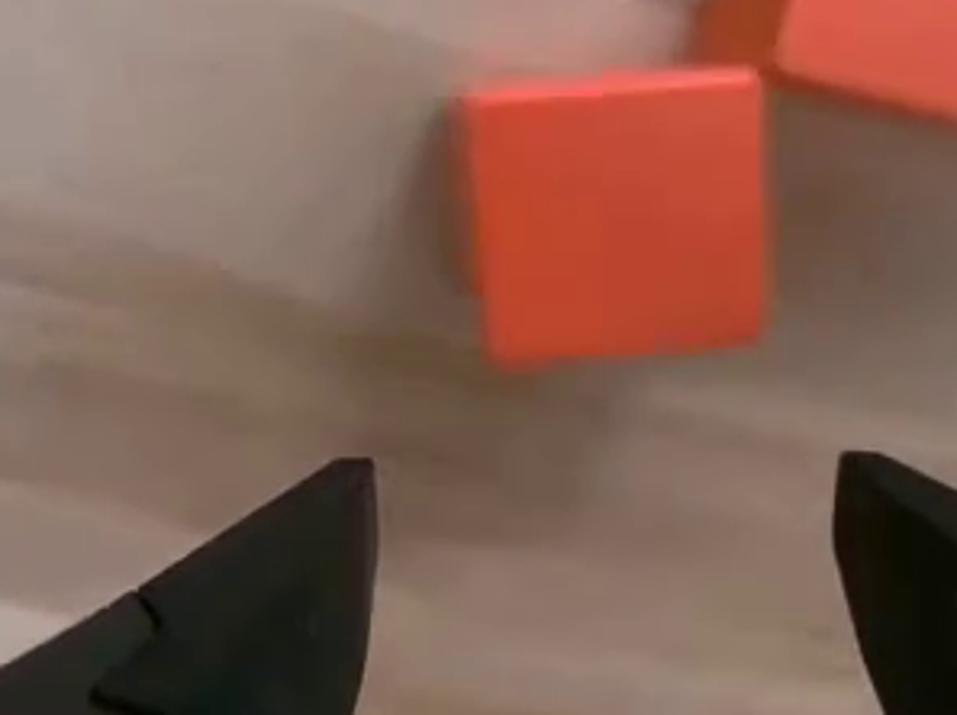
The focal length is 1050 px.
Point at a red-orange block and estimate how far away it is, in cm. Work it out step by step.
Position in the image: (617, 207)
Endpoints: (468, 228), (764, 205)
Size in the image = √((764 - 468)² + (228 - 205)²) = 297 px
Actual size ≈ 3.1 cm
Depth = focal length · actual size / size in the image = 1050 · 3.1 / 297 = 11.0 cm
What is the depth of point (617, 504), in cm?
15.0
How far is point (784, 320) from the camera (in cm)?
14.6
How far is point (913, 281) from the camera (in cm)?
14.7
